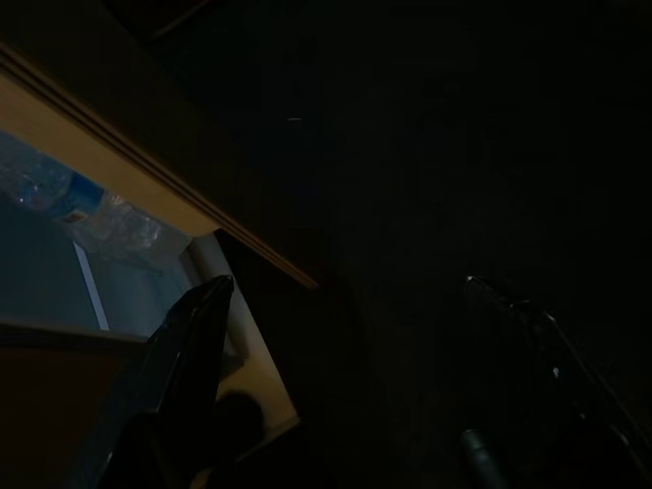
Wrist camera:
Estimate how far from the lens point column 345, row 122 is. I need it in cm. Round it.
The camera is 78 cm from point column 345, row 122.
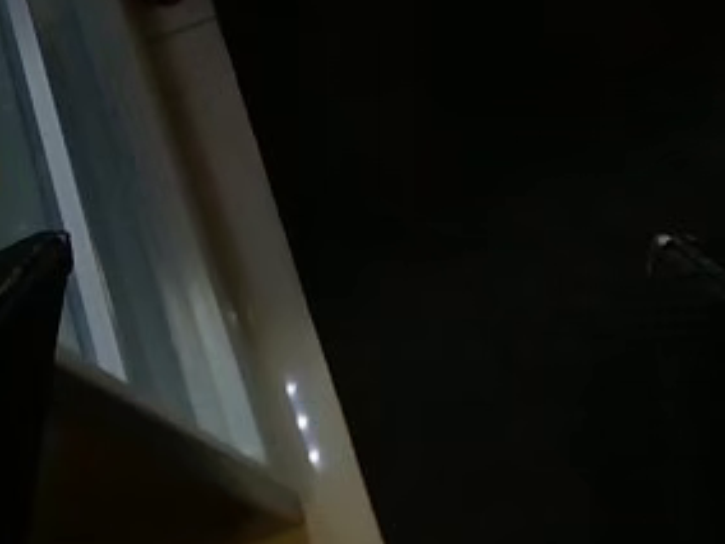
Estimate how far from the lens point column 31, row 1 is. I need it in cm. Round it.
The camera is 56 cm from point column 31, row 1.
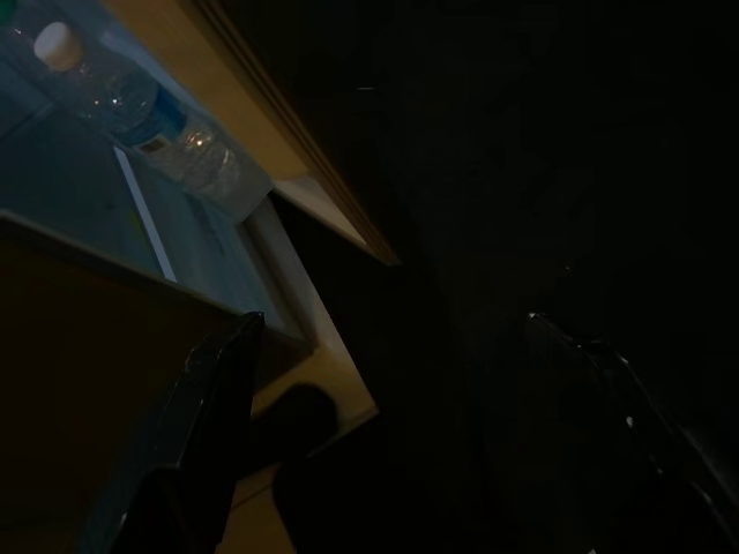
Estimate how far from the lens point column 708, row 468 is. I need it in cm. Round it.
The camera is 7 cm from point column 708, row 468.
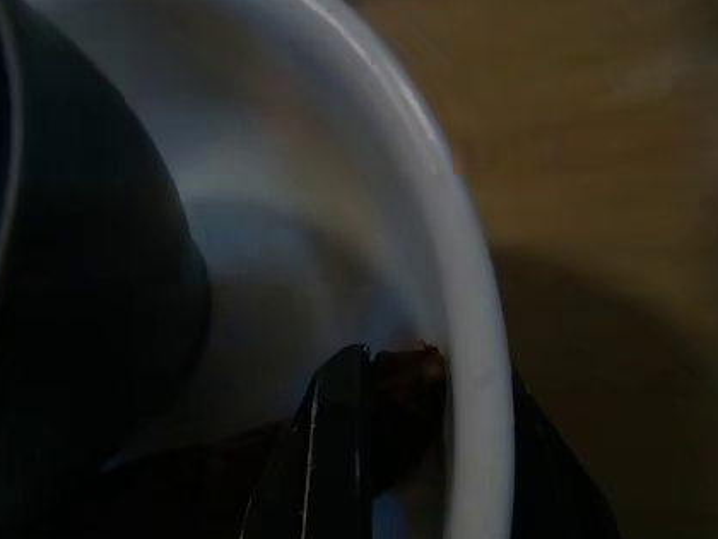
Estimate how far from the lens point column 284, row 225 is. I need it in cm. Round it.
The camera is 13 cm from point column 284, row 225.
